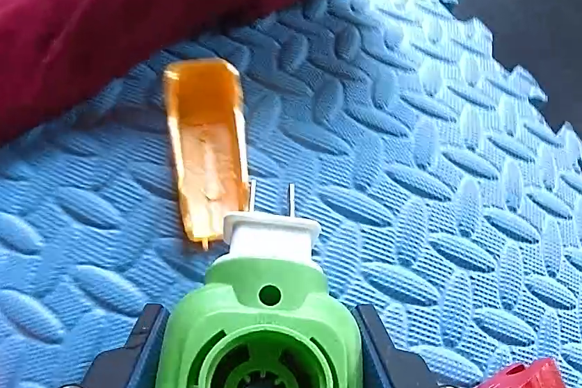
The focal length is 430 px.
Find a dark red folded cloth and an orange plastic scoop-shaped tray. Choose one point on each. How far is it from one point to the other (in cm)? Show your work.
Dark red folded cloth: pixel (94, 7), depth ≈ 15.8 cm
Orange plastic scoop-shaped tray: pixel (206, 147), depth ≈ 15.7 cm
Offset in the image plane ≈ 7.9 cm
Depth offset = 15.8 − 15.7 = 0.1 cm
Distance = √(offset in the image plane² + depth offset²) = √(7.9² + 0.1²) = 7.9 cm
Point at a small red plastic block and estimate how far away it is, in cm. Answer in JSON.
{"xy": [526, 386], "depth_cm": 9.8}
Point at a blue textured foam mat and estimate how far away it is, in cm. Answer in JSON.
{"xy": [435, 160], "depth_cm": 17.7}
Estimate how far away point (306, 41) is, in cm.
20.9
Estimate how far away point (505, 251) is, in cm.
15.7
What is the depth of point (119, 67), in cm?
17.9
